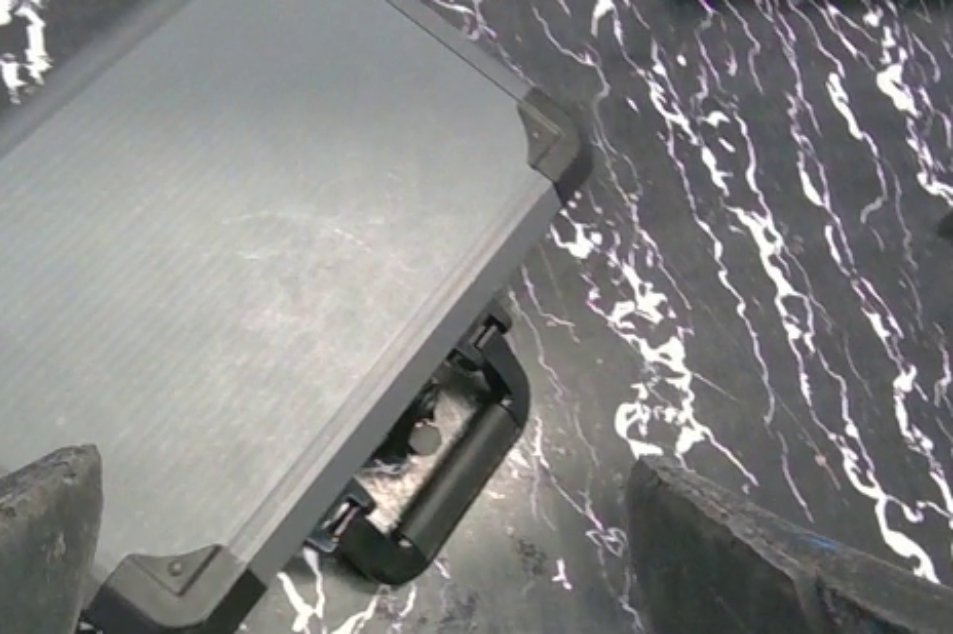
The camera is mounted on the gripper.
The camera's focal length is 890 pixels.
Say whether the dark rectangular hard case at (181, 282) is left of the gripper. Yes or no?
Yes
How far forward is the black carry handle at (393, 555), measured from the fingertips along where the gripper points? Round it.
Around 5 in
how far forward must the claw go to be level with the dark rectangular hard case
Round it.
Around 7 in
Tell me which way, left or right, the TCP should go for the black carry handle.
Right
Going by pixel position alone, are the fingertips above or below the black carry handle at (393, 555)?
Above
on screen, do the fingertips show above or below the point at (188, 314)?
Below
